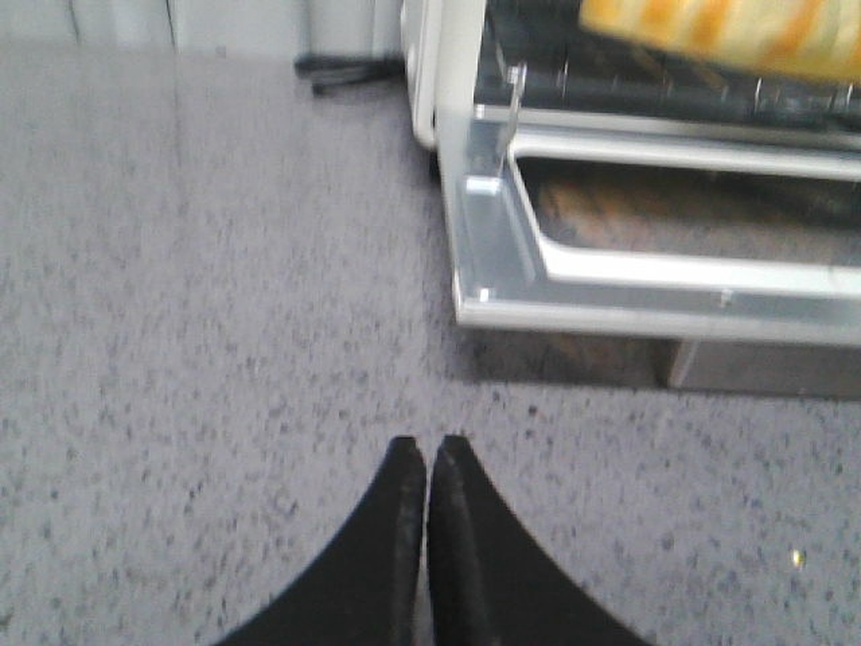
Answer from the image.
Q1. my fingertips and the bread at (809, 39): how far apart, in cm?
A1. 27.3 centimetres.

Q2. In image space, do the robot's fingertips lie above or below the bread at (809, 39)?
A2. Below.

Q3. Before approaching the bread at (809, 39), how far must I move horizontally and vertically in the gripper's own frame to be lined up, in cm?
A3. 16.4 centimetres right / 7.4 centimetres up.

